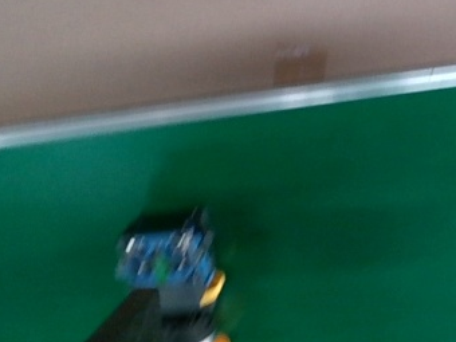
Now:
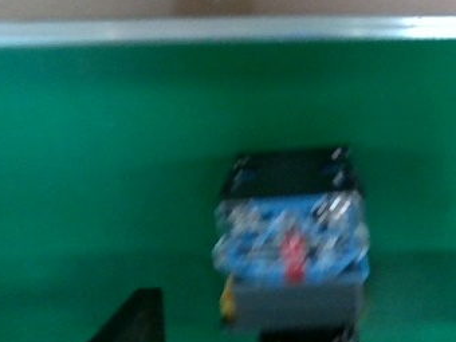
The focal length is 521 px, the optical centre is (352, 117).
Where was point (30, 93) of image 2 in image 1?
[213, 144]
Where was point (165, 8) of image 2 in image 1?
[265, 82]
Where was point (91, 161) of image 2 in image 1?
[247, 180]
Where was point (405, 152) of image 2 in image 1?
[430, 154]
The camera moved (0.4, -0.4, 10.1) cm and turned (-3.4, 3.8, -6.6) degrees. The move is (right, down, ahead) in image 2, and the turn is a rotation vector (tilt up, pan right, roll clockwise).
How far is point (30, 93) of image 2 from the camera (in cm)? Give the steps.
Same point in image 1: (213, 144)
Lens distortion: small
Corrected for the turn = (213, 144) rotated by (3.4, -3.8, 6.6) degrees = (175, 95)
Shift in x = 175 - 30 = 145 px
Pixels from centre = 175 - 352 = -177 px
Depth = (focal length * move right - pixels from centre * move ahead) / shift = (521 * 0.4 - (-177) * 10.1) / 145 = (208.4 - (-1787.7)) / 145 = 1996.1 / 145 = 13.8 cm
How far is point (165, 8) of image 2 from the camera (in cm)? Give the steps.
Same point in image 1: (265, 82)
Lens distortion: small
Corrected for the turn = (265, 82) rotated by (3.4, -3.8, 6.6) degrees = (235, 38)
Shift in x = 235 - 165 = 70 px
Pixels from centre = 235 - 352 = -117 px
Depth = (focal length * move right - pixels from centre * move ahead) / shift = (521 * 0.4 - (-117) * 10.1) / 70 = (208.4 - (-1181.7)) / 70 = 1390.1 / 70 = 19.9 cm
